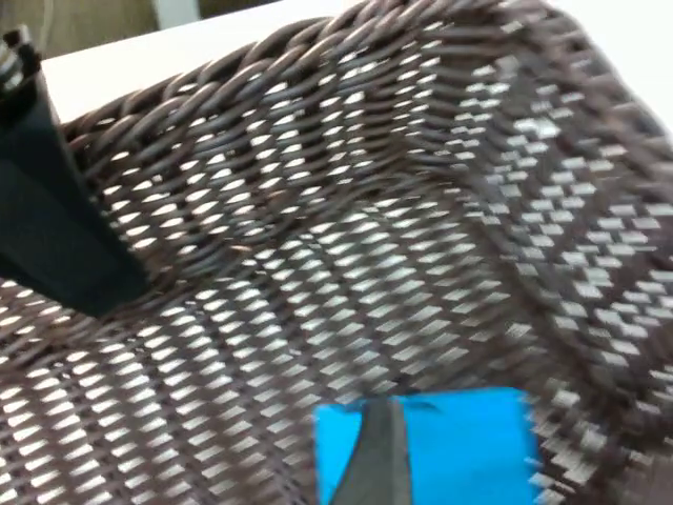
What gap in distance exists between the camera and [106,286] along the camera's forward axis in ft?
0.637

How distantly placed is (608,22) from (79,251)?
1.870 feet

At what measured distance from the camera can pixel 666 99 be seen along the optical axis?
553 millimetres

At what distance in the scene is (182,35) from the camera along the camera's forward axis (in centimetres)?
56.7

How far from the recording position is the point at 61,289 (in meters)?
0.187

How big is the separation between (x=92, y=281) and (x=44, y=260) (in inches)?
0.64

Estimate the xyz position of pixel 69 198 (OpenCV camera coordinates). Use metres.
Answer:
(-0.068, -0.019, 0.167)

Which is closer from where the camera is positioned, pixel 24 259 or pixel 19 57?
pixel 19 57

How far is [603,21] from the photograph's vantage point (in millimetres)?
595

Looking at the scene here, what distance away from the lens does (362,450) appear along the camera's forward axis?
9.4cm

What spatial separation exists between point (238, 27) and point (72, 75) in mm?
147

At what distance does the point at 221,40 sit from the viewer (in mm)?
566

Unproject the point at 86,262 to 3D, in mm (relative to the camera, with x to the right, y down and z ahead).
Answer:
(-71, -2, 184)

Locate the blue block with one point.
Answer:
(463, 442)

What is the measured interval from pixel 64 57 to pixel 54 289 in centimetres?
43.5

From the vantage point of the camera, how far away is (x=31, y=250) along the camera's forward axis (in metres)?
0.173
